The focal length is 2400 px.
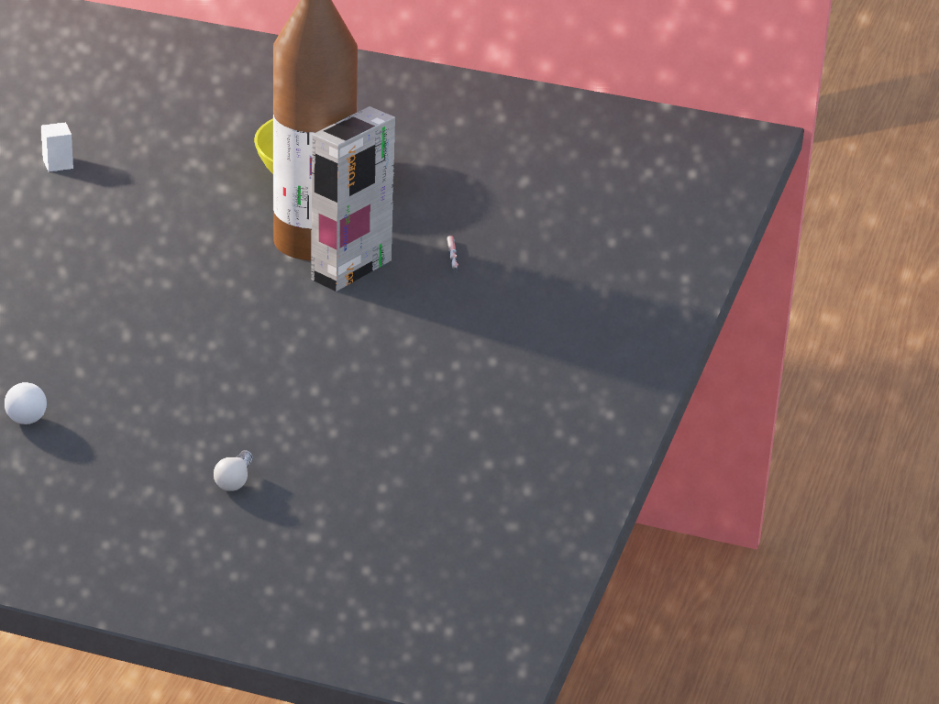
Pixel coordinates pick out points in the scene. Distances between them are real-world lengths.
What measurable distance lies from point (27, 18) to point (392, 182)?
76.0cm

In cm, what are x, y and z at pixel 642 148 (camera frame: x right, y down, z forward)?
(20.5, -24.1, 283.4)

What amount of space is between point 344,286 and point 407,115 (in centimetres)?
40.8

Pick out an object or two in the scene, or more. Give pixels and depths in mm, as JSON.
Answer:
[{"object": "bulb", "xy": [233, 471], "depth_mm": 2203}]

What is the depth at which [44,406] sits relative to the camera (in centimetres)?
228.9

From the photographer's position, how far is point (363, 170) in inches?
97.83

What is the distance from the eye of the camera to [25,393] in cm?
227.7

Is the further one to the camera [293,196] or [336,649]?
[293,196]

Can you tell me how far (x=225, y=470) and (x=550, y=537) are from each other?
0.305 m

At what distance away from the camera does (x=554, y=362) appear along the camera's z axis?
2.430 meters

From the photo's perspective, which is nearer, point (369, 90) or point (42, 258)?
point (42, 258)

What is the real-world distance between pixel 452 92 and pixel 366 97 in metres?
0.107

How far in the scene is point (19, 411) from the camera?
2.275 m

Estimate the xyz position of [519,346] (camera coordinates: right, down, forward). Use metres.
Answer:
(0.051, -0.005, 2.453)

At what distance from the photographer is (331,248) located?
250.5 centimetres

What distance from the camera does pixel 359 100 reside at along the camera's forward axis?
290.9 centimetres

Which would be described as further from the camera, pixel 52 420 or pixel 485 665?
pixel 52 420

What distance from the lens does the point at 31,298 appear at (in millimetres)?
2493
